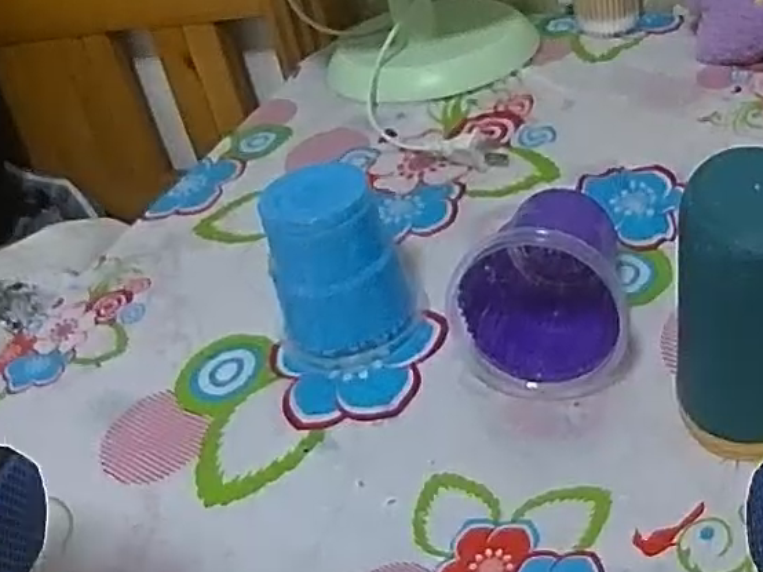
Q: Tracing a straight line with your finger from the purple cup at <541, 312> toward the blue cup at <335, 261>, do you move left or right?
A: left
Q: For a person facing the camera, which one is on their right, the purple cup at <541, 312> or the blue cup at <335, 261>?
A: the blue cup
